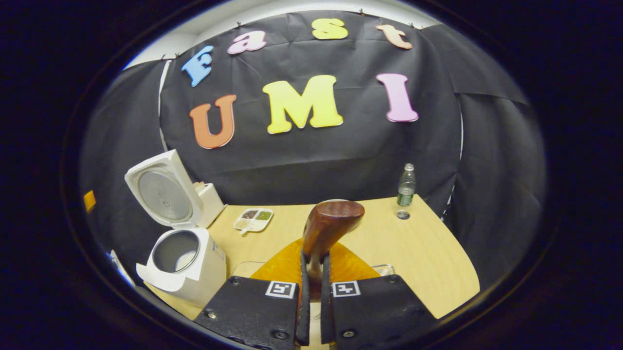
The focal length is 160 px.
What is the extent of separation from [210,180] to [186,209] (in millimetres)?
512

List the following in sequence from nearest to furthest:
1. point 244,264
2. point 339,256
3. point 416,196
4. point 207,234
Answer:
point 339,256 < point 207,234 < point 244,264 < point 416,196

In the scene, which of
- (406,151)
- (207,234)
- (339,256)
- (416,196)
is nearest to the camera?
(339,256)

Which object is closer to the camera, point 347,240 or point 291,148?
point 347,240

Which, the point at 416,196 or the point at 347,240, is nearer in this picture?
the point at 347,240

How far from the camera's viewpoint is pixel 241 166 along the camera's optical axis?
73.9 centimetres

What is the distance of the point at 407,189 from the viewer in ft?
1.49

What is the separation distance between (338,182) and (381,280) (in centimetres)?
68.9

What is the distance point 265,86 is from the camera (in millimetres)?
613

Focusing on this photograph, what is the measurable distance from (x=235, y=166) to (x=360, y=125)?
2.156ft

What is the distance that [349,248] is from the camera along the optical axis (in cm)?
40.9

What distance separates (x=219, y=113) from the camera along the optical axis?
0.65m

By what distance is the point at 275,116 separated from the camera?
667 millimetres

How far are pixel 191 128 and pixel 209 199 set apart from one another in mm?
477

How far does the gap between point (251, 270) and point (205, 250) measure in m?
0.16

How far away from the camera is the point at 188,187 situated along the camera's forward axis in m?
0.28

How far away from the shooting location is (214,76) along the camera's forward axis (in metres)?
0.55

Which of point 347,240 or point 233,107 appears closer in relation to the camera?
point 347,240

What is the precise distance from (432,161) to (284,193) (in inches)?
32.67

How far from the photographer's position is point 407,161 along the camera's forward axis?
0.69m

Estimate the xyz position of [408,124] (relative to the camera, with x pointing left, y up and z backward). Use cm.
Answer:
(-47.1, 29.6, -62.3)

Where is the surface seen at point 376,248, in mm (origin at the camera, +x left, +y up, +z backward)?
(-188, -234, -388)

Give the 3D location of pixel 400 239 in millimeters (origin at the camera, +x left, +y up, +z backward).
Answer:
(-272, -217, -395)
